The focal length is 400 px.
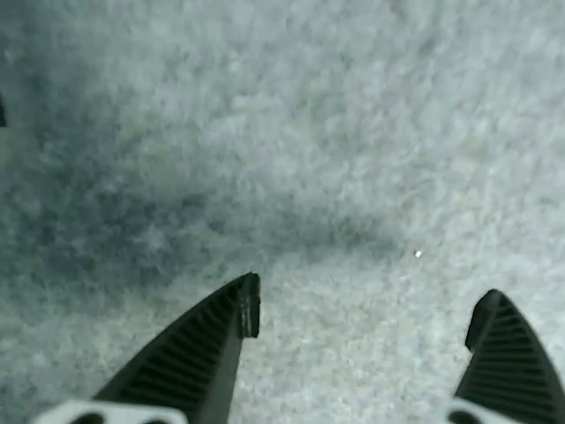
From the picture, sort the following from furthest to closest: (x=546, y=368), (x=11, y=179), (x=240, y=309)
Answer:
(x=11, y=179) > (x=240, y=309) > (x=546, y=368)

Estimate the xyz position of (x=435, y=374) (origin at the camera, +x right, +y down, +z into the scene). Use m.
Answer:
(0.054, 0.061, 0.151)

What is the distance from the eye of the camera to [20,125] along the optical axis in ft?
0.433

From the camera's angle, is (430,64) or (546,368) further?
(430,64)

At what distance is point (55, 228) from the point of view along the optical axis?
13.8 centimetres

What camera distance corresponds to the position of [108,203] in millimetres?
137

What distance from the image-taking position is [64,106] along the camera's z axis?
132 mm

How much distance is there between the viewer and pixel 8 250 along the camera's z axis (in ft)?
0.452

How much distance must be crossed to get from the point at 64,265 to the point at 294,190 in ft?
0.276

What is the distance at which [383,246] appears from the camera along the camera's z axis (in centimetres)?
14.4

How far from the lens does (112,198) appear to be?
137 millimetres

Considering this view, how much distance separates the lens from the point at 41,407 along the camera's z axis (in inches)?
5.70

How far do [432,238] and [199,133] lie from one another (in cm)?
9.0

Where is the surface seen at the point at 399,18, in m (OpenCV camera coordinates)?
(0.035, -0.064, 0.133)

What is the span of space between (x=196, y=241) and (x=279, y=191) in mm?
34

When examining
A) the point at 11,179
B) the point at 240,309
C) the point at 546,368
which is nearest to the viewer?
the point at 546,368

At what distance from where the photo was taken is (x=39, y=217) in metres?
0.137

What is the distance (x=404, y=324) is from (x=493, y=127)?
77 millimetres

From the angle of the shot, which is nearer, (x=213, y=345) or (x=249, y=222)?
(x=213, y=345)

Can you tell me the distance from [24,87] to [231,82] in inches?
2.66

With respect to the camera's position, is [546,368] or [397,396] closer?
[546,368]

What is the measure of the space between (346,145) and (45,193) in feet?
0.341

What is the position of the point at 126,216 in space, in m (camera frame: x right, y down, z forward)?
(-0.057, 0.001, 0.138)
